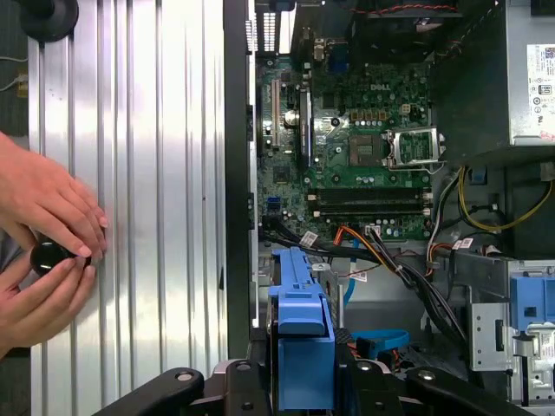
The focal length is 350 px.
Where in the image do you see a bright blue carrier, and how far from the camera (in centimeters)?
(299, 315), 13.1 centimeters

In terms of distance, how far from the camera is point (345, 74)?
452mm

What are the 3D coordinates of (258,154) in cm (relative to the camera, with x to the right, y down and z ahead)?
(-2.1, -7.4, 44.6)

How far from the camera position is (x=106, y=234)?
462 millimetres

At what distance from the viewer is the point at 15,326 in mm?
385

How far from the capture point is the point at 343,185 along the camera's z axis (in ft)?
1.473

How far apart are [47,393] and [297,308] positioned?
49.7cm

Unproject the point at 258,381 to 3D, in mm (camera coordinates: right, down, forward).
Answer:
(-5, 51, 102)

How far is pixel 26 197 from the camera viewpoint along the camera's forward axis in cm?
39.7

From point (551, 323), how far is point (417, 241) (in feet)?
0.578

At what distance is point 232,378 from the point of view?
0.341 ft

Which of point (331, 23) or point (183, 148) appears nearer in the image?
point (331, 23)

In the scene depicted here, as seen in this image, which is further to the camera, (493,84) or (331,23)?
(331,23)

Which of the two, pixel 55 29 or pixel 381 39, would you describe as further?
pixel 55 29

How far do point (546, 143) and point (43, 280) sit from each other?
539mm

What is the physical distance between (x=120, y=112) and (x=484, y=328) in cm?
49.1

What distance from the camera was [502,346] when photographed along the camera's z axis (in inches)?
11.95

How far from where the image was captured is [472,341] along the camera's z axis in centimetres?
30.5
